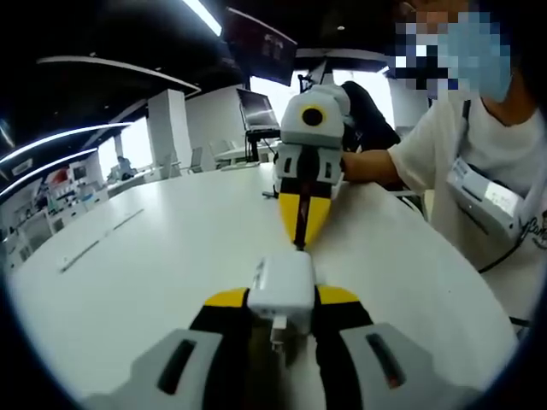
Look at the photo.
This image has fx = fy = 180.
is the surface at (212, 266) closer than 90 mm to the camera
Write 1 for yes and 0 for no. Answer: 0
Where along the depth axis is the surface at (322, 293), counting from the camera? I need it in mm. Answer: Depth: 92 mm.
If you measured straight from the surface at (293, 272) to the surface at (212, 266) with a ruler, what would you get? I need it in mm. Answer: ~102 mm
